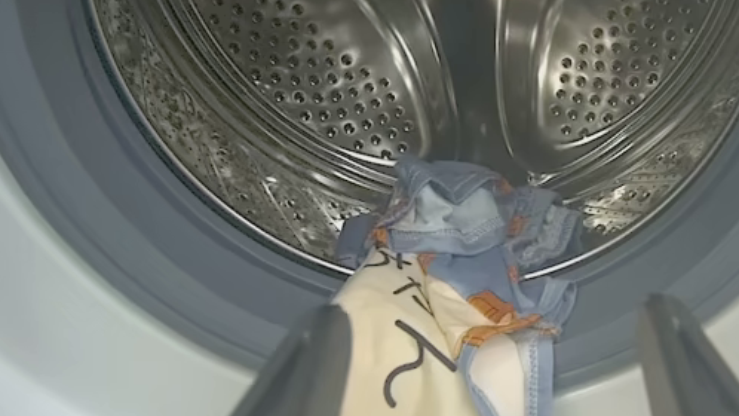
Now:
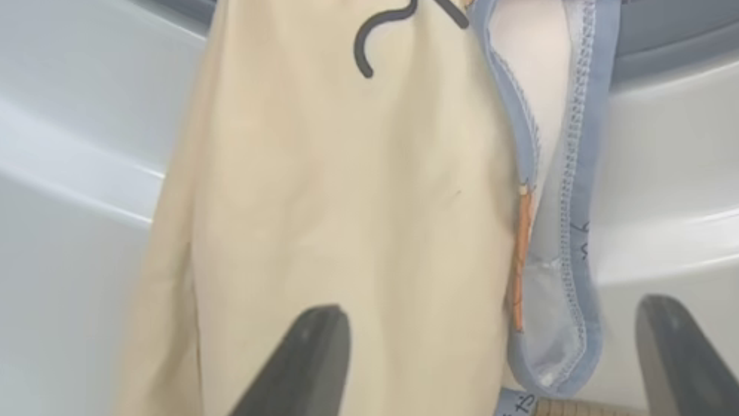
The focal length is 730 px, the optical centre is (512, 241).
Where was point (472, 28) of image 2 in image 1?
[459, 372]
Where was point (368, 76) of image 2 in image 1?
[393, 406]
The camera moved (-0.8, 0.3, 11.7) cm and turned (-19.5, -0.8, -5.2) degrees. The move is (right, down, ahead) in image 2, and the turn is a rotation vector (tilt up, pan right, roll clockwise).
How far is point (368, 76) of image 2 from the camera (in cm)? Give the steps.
Same point in image 1: (393, 406)
Lens distortion: small
With the camera's turn undone = (393, 406) rotated by (19.5, 0.8, 5.2) degrees = (402, 144)
Disparity in y = 144 - 76 = 68 px
Pixels from centre = 144 - 241 = -97 px
Depth = (focal length * move down - pixels from centre * move ahead) / disparity = (730 * 0.3 - (-97) * 11.7) / 68 = (219 - (-1134.9)) / 68 = 1353.9 / 68 = 19.9 cm
